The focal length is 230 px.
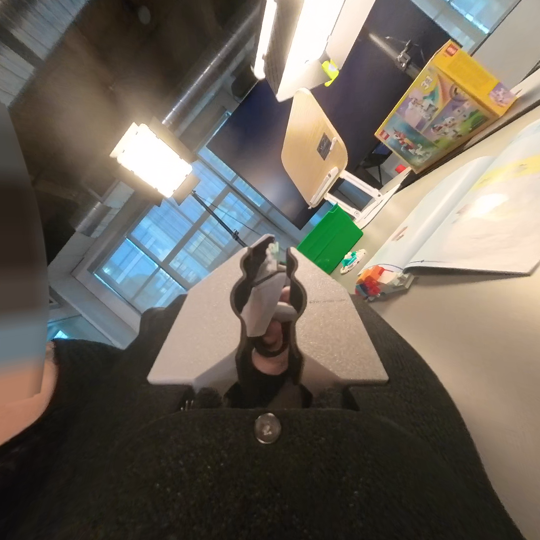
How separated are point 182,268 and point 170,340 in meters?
3.495

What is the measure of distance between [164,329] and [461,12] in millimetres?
5280

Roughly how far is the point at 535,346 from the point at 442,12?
200.86 inches

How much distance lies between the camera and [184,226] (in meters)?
3.311

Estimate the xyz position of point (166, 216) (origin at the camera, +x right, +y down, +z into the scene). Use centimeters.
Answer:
(-149.9, -77.3, 331.4)

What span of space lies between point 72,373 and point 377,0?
259.7 centimetres

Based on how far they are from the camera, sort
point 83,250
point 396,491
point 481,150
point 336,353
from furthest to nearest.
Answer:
point 83,250 > point 481,150 > point 336,353 > point 396,491

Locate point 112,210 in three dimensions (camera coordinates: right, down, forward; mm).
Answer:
(-1834, -689, 2653)

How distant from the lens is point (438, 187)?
12.51 inches

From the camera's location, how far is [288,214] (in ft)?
5.705

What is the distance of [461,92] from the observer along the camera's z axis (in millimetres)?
364

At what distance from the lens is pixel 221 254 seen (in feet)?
10.845

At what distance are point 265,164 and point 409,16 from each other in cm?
142.7

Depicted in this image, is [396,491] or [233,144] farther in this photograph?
[233,144]

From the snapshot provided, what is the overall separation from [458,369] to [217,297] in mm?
132

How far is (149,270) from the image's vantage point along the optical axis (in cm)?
335.5

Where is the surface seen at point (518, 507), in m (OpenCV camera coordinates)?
(0.079, 0.076, 0.073)

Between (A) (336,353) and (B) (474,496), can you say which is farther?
(A) (336,353)

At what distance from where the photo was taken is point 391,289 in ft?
0.776

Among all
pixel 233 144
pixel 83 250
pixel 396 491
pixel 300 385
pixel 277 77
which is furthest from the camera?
pixel 83 250

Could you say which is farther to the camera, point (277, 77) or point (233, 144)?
point (233, 144)

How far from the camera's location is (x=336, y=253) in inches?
21.82

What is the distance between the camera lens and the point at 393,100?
1637mm
